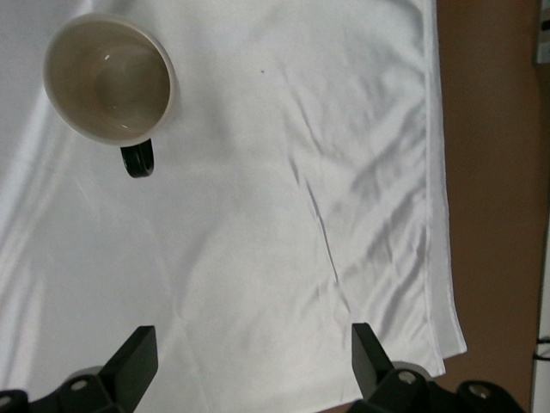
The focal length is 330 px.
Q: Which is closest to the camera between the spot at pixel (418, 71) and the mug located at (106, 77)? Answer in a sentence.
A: The nearer one is the mug located at (106, 77).
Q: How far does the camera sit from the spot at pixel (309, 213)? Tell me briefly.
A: Roughly 398 mm.
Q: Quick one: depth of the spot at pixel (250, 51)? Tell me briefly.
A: Maybe 338 mm.
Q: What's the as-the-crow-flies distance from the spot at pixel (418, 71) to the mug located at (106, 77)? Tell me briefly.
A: 331 mm or so.
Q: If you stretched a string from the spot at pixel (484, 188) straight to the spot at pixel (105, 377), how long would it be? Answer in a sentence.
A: It comes to 472 mm.
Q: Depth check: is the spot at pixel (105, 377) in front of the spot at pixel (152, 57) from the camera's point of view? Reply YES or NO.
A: YES.
